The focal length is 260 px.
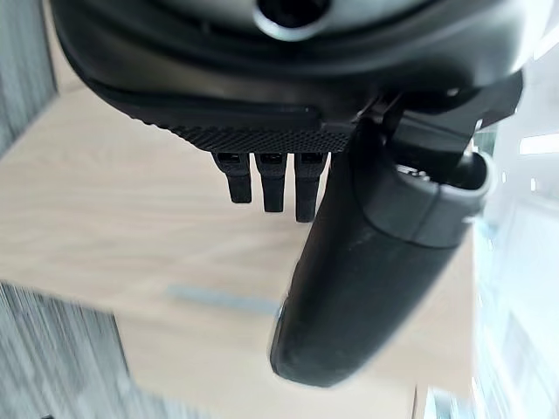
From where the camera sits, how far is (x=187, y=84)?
0.050m

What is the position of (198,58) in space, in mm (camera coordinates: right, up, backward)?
(-16, 28, -46)

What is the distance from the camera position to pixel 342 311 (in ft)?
0.227

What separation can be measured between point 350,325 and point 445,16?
0.067m

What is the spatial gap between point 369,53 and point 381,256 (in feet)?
0.127

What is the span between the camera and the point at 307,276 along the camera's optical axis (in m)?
0.072

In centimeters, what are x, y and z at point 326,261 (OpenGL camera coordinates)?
(0.8, -1.0, -6.5)

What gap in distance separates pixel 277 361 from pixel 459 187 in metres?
0.077

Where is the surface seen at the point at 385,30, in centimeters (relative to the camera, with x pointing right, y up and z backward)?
(1.4, 2.9, -4.0)

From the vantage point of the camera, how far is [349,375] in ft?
0.276

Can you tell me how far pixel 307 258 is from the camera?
2.80 inches

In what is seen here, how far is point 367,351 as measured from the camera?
0.076m

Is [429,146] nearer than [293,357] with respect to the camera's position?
Yes

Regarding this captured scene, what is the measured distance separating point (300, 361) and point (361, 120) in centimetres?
7.2

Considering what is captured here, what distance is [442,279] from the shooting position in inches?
8.99

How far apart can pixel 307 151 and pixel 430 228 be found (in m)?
0.041

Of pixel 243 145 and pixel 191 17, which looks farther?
pixel 243 145

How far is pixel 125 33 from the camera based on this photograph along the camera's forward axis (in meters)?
0.043

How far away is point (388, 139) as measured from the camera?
0.051 metres

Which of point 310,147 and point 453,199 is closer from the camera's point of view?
point 453,199

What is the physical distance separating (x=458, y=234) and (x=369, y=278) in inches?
0.81
